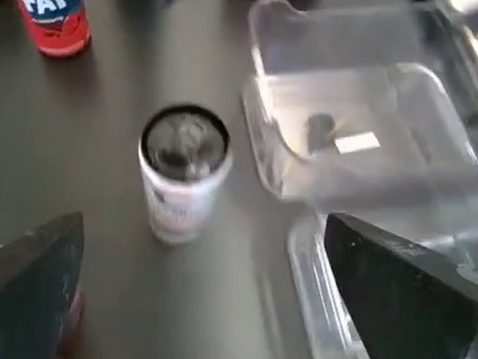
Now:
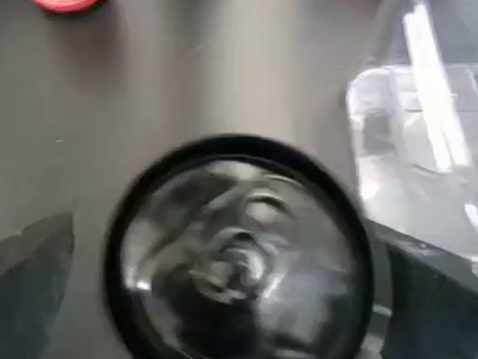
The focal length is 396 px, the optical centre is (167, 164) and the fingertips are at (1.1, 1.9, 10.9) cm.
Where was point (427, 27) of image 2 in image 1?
[259, 57]
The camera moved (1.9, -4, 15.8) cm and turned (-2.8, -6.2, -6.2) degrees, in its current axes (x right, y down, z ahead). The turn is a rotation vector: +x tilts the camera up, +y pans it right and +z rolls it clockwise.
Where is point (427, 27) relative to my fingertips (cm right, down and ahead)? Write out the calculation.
Match in image 1: (259, 57)
Lens distortion: small
Without the rotation = (259, 57) rotated by (2.8, 6.2, 6.2) degrees = (320, 45)
Parallax in x = 320 - 427 = -107 px
Pixels from centre = 320 - 167 = 153 px
Depth = (focal length * move right - pixels from centre * move ahead) / parallax = (396 * 1.9 - 153 * 15.8) / (-107) = (752.4 - 2417.4) / (-107) = -1665 / (-107) = 15.6 cm
Right of the camera ~ 10.4 cm
Down from the camera ~ -5.5 cm
Offset = (right, down, depth) - fingertips = (10.4, -5.5, 15.6) - (1.1, 1.9, 10.9) = (9.3, -7.4, 4.7) cm
Between the fingers? no
